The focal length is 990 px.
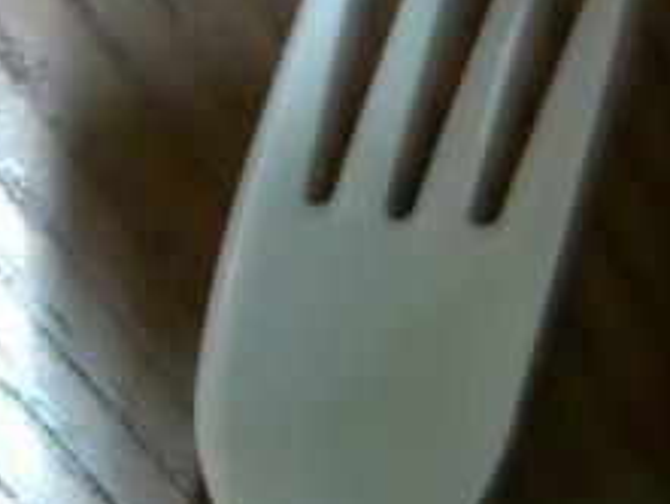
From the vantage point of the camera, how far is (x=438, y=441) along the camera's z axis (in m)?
0.076

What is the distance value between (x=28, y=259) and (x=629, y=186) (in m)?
0.047

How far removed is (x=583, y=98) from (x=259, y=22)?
0.079ft

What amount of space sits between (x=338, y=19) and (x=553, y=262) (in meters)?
0.023

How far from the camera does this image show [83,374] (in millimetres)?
82

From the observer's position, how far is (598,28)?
72 millimetres

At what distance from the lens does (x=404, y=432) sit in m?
0.075

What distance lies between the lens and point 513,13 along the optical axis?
70mm

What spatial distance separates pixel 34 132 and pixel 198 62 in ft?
0.045

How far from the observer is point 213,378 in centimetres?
7.5

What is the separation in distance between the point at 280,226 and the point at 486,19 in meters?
0.021

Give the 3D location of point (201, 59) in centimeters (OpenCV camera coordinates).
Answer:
(-1.0, -1.4, 7.3)

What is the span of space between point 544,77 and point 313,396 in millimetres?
29

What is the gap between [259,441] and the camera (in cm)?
7.5

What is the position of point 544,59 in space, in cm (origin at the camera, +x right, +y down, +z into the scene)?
(1.5, -1.4, 7.3)

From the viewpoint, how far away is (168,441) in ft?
0.277

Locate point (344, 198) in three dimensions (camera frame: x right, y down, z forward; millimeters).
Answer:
(1, -4, 72)

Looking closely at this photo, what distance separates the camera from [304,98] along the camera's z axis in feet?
0.234
